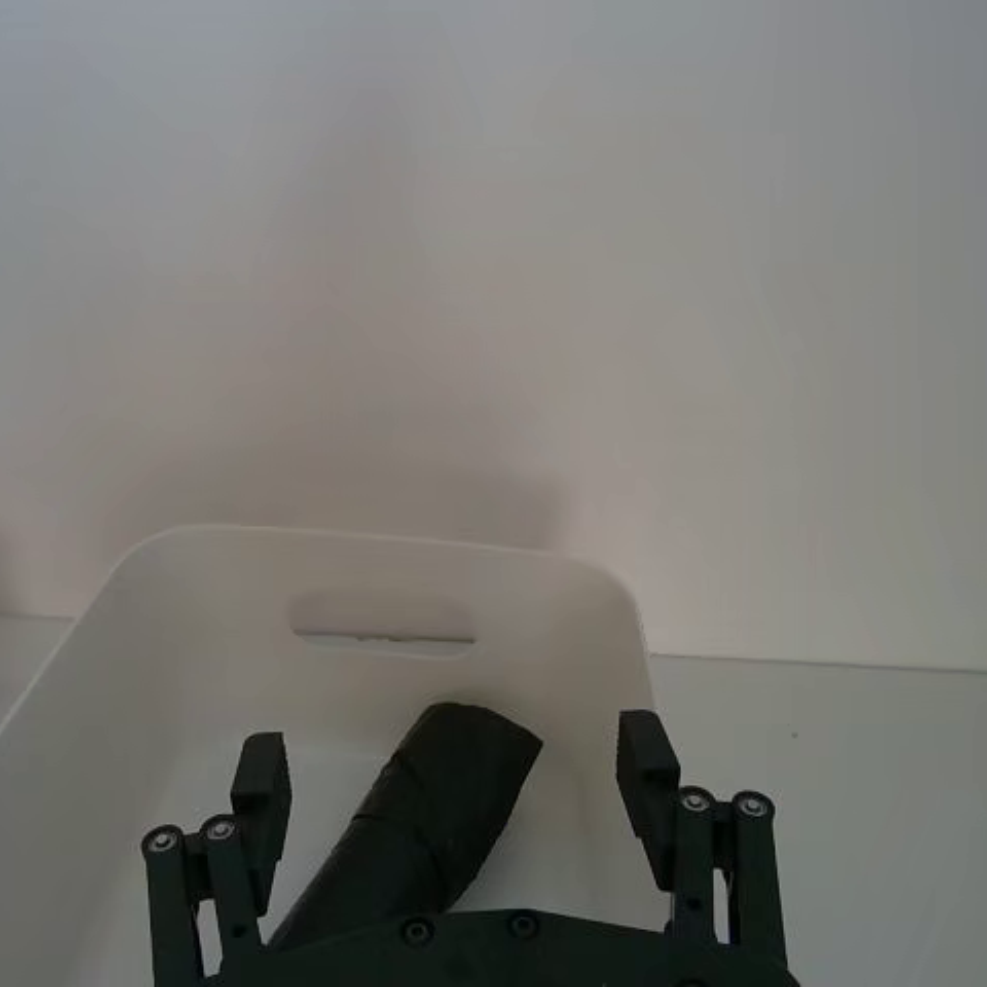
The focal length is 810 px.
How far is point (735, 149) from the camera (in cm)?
30.2
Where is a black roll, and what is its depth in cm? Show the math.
Position in the image: (422, 833)
Edges: (358, 810), (470, 884)
Size in pixels = sqrt((470 - 358)**2 + (884 - 810)**2) = 134 px
Physical size ~ 4.9 cm
Distance from the camera = focal length * physical size / size in pixels = 810 * 4.9 / 134 = 29.6 cm
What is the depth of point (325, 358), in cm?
35.9
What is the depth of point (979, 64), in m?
0.282
